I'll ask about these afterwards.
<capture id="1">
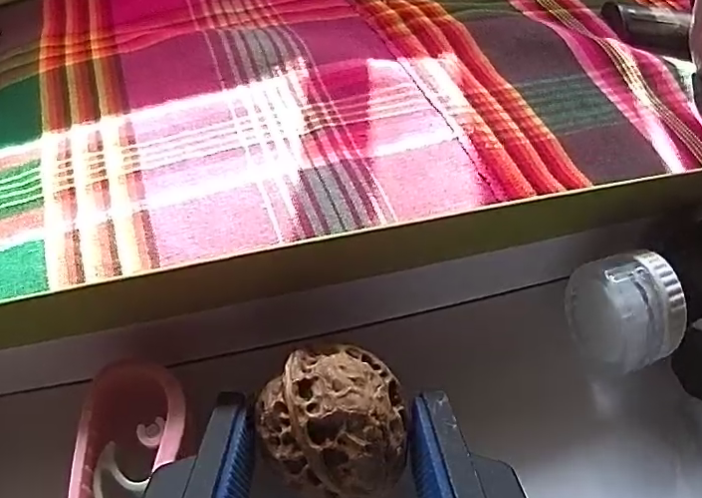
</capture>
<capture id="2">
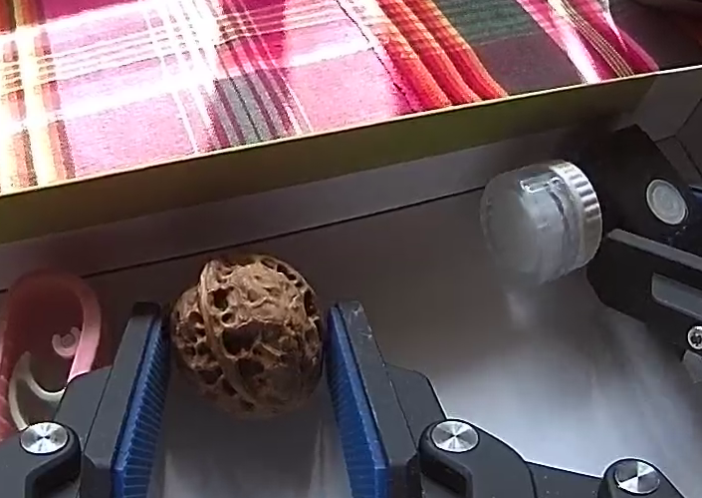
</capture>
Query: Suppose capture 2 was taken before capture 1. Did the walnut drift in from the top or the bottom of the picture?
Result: The top
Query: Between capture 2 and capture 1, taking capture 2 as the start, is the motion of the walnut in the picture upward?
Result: No
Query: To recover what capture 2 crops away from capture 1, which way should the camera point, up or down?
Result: Up
